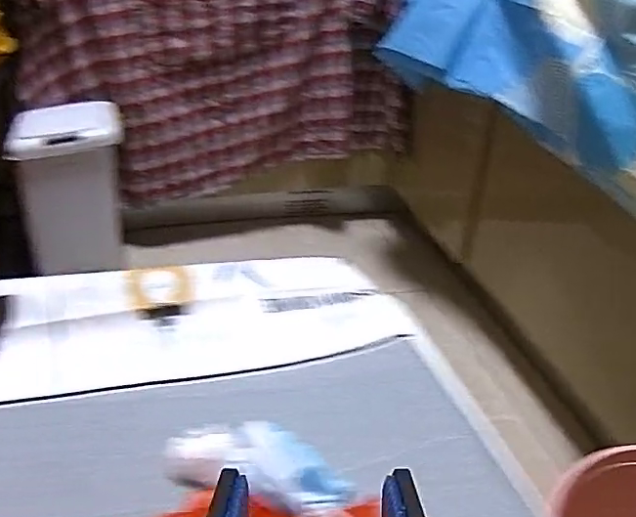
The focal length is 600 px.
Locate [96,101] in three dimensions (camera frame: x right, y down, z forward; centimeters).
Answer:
(-42.9, -31.6, 109.6)

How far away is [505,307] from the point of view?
38.54 inches

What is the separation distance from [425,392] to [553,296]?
484mm

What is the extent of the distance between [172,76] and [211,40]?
0.10m

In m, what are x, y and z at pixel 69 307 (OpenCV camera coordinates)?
(-0.218, 0.039, 0.498)

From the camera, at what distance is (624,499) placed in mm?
472

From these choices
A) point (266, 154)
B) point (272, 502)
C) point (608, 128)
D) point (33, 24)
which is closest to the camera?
point (272, 502)

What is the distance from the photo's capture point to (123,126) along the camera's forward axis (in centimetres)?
113.4

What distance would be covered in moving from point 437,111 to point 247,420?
87.5 cm

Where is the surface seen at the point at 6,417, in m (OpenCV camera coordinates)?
(-0.237, 0.114, 0.401)

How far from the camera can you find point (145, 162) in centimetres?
118.4

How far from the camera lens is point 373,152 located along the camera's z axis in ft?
4.47

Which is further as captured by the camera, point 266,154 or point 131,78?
point 266,154

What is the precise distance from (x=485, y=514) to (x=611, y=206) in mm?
510

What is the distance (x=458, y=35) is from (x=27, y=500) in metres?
0.85

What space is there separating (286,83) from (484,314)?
0.61 metres

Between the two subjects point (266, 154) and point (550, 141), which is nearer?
point (550, 141)

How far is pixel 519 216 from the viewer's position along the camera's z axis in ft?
3.02

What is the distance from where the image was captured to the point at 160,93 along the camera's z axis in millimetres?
1141

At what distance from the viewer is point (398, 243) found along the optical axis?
1.37m

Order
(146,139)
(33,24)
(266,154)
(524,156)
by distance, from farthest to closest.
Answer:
(266,154) > (146,139) > (33,24) > (524,156)

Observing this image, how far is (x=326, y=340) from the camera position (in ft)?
1.67

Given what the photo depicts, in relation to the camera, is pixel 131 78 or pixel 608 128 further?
pixel 131 78
